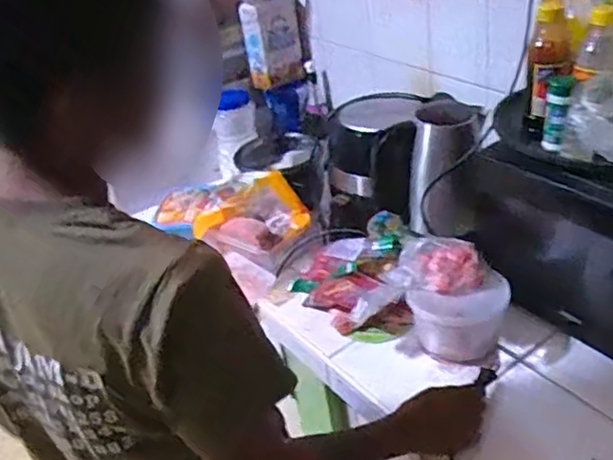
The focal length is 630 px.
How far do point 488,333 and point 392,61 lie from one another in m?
0.833

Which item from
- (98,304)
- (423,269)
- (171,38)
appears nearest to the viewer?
(98,304)

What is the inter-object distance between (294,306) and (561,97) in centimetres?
53.6

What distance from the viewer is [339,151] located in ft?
4.659

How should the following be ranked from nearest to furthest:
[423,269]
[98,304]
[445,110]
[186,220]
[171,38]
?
[98,304], [171,38], [423,269], [445,110], [186,220]

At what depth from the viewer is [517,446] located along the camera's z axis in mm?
781

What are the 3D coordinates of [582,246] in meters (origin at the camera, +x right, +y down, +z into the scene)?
(0.440, 0.027, 0.977)

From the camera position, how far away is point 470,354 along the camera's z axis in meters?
0.885

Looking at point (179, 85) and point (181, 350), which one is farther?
point (179, 85)

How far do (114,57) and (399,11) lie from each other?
960 millimetres

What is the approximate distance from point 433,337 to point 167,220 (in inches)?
35.17

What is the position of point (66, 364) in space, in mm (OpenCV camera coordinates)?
(-214, 120, 578)

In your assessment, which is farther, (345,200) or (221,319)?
(345,200)

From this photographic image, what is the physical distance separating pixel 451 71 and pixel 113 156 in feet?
2.996

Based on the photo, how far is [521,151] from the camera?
36.39 inches

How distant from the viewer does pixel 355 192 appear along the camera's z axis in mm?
1423

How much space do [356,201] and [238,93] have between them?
21.32 inches

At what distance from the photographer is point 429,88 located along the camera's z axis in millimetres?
1428

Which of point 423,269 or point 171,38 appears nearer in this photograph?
point 171,38

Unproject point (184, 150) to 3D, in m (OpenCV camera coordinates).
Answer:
(-0.153, -0.100, 0.799)

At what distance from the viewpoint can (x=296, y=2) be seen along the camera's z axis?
1667 mm

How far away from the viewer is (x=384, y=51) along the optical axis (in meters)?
1.519

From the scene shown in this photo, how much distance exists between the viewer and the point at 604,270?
95.3cm
